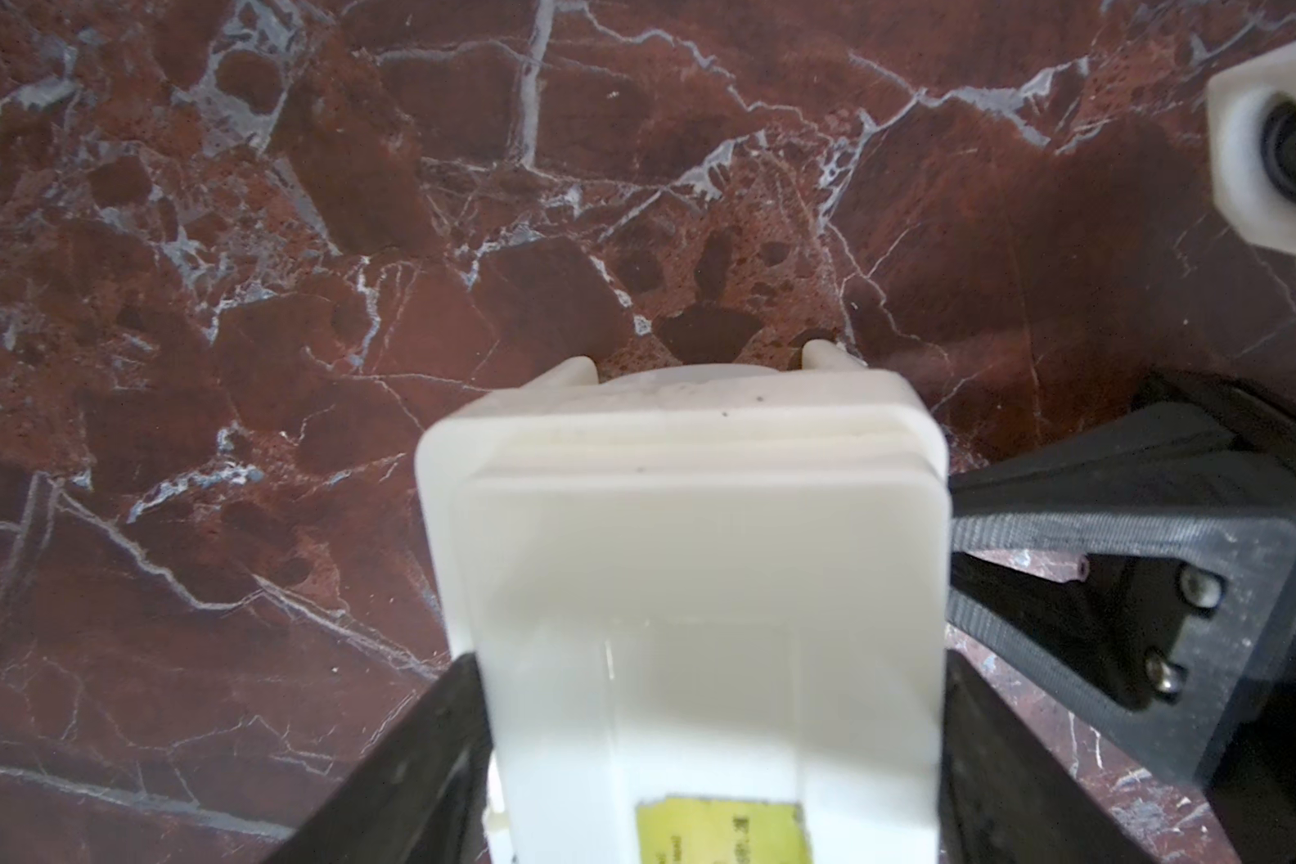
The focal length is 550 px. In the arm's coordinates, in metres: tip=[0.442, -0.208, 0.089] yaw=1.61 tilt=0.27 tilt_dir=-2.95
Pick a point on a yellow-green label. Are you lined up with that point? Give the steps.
Yellow-green label: at (688, 831)
Where the gripper would land: (716, 682)
Gap right in the picture ≈ -0.005 m
Gap up in the picture ≈ -0.015 m
Picture right, in the arm's axes = (cos(yaw), sin(yaw)) = (cos(1.61), sin(1.61)) = (-0.039, 0.999)
Picture up, in the arm's axes = (-sin(yaw), cos(yaw)) = (-0.999, -0.039)
Move = gap right × picture right + gap up × picture up = -0.005 × (-0.039, 0.999) + (-0.015) × (-0.999, -0.039) = (0.015, -0.004) m
New position = tip + move = (0.442, -0.208) + (0.015, -0.004) = (0.457, -0.212) m
Distance to move = √(0.015² + (-0.004)²) = 0.016 m
Lined up (within 0.02 m)? 0.016 < 0.02, so yes
